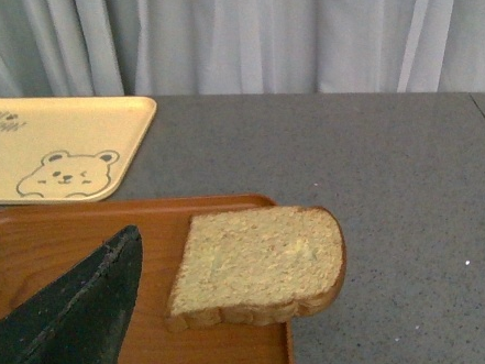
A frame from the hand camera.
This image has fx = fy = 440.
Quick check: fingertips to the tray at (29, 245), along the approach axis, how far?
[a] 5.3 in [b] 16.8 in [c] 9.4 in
[c]
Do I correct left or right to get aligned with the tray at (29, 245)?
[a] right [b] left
[b]
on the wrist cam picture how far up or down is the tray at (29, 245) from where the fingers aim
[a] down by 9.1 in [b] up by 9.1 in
[a]
